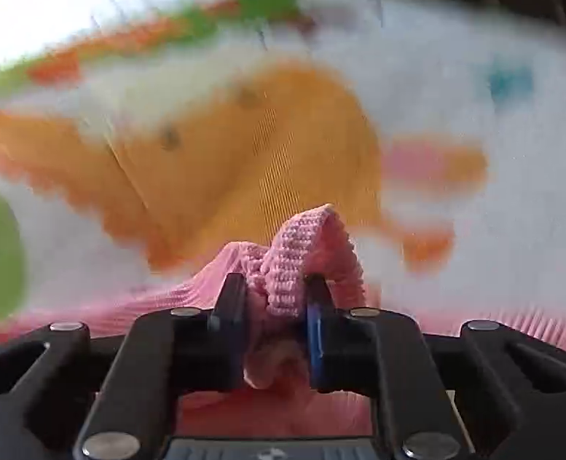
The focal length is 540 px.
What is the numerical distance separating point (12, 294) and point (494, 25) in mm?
409

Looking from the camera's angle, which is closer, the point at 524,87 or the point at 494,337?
the point at 494,337

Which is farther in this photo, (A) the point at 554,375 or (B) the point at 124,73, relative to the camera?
(B) the point at 124,73

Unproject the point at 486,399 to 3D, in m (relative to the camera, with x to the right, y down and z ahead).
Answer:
(0.029, 0.025, 0.072)

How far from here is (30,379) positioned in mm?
72

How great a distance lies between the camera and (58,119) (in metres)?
0.39

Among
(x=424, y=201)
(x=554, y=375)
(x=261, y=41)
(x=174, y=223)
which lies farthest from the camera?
(x=261, y=41)

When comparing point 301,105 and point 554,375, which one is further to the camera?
point 301,105

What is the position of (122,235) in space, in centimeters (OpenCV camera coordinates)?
(-9.5, 0.4, 31.4)

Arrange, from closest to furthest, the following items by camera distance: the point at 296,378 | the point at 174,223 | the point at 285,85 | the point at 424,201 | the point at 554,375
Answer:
the point at 554,375
the point at 296,378
the point at 424,201
the point at 174,223
the point at 285,85

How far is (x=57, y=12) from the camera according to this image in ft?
3.62

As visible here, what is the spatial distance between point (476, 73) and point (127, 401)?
325mm

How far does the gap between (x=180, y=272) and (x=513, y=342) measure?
0.22 m

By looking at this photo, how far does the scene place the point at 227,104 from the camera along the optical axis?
0.36m

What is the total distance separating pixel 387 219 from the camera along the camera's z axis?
271 mm

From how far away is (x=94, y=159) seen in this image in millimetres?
356

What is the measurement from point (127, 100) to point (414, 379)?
1.212 feet

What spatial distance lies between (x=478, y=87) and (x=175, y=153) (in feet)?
0.65

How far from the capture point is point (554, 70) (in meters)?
0.31

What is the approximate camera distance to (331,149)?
12.46 inches

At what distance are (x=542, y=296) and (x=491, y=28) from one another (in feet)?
0.89

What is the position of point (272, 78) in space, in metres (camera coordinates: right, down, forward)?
(-0.008, -0.106, 0.372)

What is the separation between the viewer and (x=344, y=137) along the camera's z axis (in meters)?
0.32
